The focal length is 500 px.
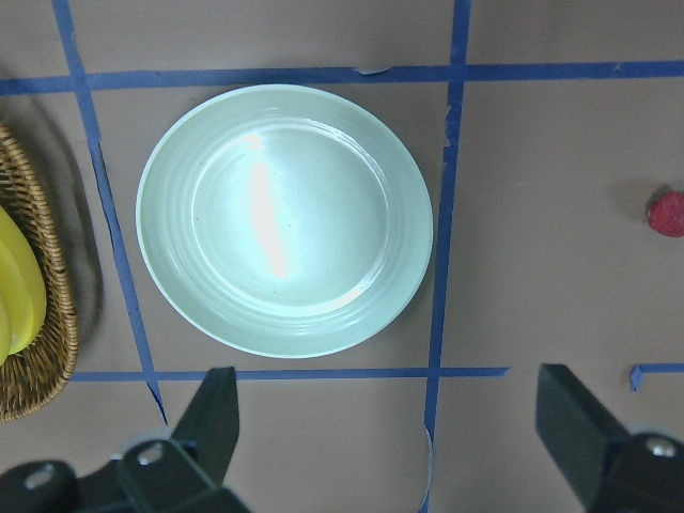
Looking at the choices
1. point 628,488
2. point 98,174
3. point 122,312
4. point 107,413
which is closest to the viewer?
point 628,488

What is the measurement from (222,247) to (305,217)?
6.3cm

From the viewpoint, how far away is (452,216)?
35.2 centimetres

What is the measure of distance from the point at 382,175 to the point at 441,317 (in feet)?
0.420

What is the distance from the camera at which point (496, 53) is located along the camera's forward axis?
12.02 inches

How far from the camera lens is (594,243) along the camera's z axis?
36.2cm

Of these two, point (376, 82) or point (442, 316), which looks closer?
point (376, 82)

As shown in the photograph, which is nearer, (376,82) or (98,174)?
(376,82)

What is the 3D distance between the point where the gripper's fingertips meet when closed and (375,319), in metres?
0.206

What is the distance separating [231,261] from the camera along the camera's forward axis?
1.180ft

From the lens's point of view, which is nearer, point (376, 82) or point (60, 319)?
point (376, 82)

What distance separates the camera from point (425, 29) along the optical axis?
0.299 m

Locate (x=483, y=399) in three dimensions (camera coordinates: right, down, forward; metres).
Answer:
(0.114, 0.123, 0.426)

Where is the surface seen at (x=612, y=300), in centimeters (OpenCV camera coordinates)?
(20.2, 3.5, 38.3)

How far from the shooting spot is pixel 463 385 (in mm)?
420

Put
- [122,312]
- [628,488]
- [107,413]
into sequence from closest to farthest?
[628,488] < [122,312] < [107,413]

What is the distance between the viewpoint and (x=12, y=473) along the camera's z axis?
0.093 metres

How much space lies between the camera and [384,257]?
35.6 centimetres

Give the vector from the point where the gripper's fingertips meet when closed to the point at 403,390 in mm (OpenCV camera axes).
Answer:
(34, 76, 263)

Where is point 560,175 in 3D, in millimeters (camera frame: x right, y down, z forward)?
(143, -54, 339)

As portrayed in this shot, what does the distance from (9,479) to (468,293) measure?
0.327 meters

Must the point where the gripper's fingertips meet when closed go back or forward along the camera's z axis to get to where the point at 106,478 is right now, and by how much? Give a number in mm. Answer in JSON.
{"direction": "back", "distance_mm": 61}

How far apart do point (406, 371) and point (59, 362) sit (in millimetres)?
266

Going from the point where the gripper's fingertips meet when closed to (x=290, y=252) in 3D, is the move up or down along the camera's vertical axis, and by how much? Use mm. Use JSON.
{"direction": "up", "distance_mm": 41}

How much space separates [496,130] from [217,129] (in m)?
0.179

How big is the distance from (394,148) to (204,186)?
0.423 feet

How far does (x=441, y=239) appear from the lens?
1.181 feet
